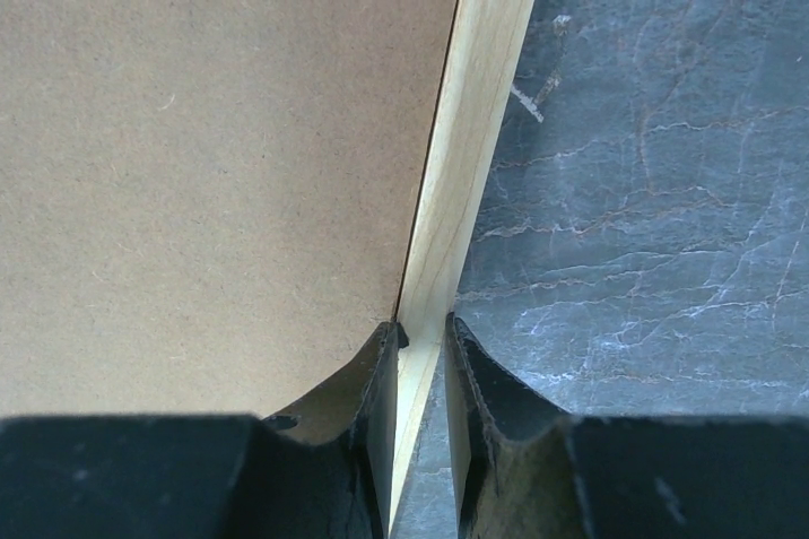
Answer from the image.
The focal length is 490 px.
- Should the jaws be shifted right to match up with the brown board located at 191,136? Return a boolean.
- false
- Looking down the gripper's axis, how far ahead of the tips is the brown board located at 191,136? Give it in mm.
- The brown board located at 191,136 is 26 mm ahead.
